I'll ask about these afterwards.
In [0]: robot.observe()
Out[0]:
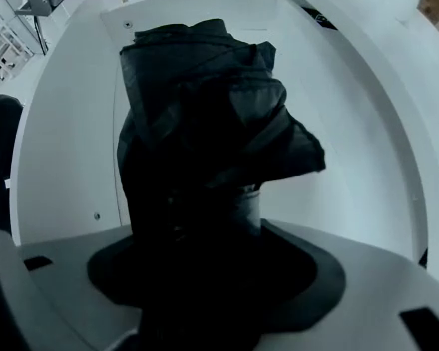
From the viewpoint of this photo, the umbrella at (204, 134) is 6.3 centimeters away.
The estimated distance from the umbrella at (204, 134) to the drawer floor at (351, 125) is 17.1 centimeters.
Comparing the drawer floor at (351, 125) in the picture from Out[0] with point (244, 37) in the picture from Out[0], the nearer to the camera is the drawer floor at (351, 125) in the picture from Out[0].
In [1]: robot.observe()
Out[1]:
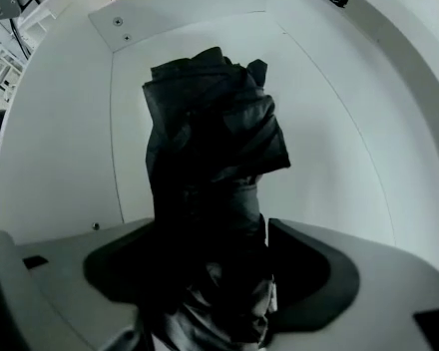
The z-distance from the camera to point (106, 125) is 15.1 centimeters.
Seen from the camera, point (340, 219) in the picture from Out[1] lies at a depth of 13.3 centimeters.
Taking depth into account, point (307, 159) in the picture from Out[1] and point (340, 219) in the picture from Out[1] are 7.1 centimeters apart.
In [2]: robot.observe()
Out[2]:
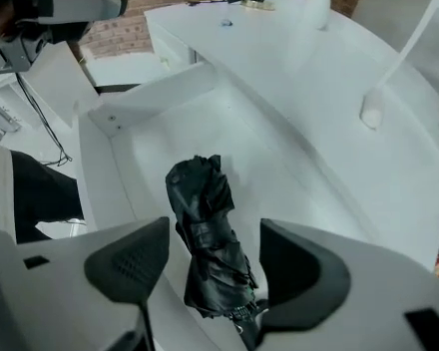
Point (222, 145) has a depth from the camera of 29.1 centimeters.
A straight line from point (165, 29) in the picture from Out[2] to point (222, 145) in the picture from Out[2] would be 34.2 centimeters long.
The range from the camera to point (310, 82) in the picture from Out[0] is 16.5 centimeters.
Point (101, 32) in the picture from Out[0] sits 12.5 centimeters from the camera.
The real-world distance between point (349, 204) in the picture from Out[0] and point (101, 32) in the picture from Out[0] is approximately 42.7 centimeters.
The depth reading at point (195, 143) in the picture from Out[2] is 29.0 centimeters.
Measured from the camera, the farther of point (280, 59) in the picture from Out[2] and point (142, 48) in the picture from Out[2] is point (142, 48) in the picture from Out[2].
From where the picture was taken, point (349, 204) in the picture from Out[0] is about 15.9 centimeters away.
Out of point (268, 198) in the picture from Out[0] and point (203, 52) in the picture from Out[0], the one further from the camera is point (268, 198) in the picture from Out[0].
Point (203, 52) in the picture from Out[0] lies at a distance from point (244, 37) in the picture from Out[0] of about 22.8 centimeters.
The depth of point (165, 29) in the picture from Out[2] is 26.1 centimeters.
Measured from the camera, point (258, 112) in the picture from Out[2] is 25.4 centimeters away.
